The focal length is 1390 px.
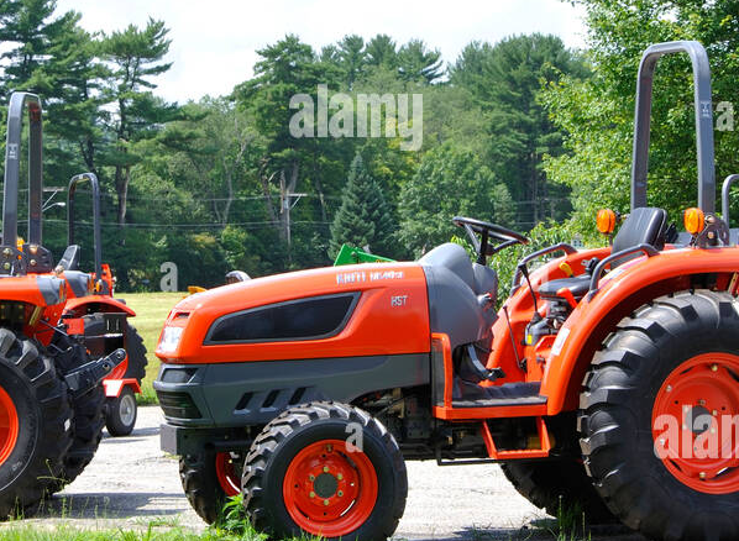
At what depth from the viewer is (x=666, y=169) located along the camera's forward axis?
2443 centimetres

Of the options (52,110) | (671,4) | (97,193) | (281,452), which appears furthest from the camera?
(52,110)

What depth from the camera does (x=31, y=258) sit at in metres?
9.35

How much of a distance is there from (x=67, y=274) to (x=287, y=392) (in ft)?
20.3

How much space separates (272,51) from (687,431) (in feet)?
188

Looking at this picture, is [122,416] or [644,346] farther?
[122,416]

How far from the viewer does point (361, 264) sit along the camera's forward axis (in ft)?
24.0

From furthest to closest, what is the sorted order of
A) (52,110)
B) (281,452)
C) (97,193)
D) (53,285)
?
(52,110)
(97,193)
(53,285)
(281,452)

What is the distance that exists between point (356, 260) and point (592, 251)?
57.8 inches

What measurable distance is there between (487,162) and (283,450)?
71.9 meters

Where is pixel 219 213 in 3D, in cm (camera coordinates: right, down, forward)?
(-696, -267, 6415)

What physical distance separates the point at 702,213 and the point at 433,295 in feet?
4.84

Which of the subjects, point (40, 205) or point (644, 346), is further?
point (40, 205)

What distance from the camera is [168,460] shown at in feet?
38.7

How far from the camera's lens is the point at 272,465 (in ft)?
21.7

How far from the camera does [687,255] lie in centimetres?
732

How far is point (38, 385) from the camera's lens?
8.41 m

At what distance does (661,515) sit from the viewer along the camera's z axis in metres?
7.02

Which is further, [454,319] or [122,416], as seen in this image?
[122,416]

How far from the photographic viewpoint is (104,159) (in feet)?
193

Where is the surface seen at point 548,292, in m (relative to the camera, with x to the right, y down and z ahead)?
(1.01, 0.12, 7.89)

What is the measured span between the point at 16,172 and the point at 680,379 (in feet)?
13.8

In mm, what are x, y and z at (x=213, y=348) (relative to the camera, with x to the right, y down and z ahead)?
(-790, 394, 7036)
